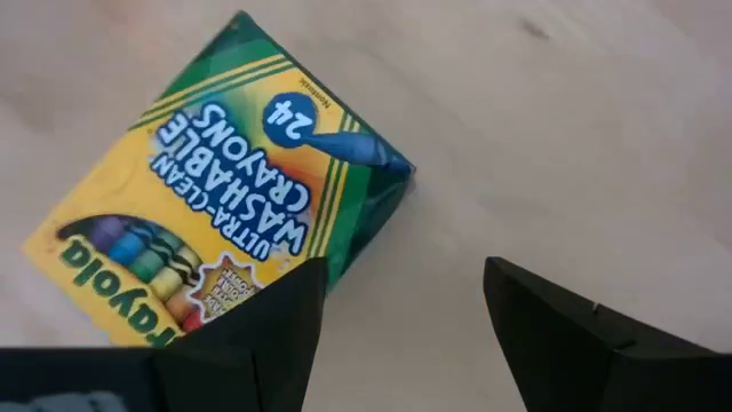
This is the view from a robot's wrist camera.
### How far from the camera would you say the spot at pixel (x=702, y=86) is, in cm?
12.5 centimeters

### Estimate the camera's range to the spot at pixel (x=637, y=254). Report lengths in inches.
4.9 inches

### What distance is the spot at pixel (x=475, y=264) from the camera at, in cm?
12.6 centimeters

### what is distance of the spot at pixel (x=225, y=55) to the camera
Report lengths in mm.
115 millimeters

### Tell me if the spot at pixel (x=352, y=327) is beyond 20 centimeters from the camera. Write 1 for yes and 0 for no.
0

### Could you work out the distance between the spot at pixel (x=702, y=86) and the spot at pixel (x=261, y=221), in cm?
15.4 centimeters

